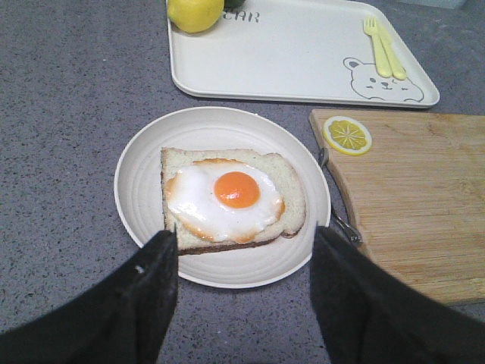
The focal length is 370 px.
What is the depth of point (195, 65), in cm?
47.6
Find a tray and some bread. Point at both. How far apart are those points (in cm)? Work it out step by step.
Tray: at (304, 51), depth: about 55.2 cm
Bread: at (273, 164), depth: about 37.4 cm
Offset in the image plane: about 17.9 cm
Depth offset = 55.2 - 37.4 = 17.8 cm
Total distance = sqrt(offset in the image plane^2 + depth offset^2) = sqrt(17.9^2 + 17.8^2) = 25.2 cm
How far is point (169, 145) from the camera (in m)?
0.378
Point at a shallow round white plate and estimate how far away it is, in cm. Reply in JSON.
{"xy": [198, 128], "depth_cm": 39.7}
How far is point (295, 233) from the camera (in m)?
0.341
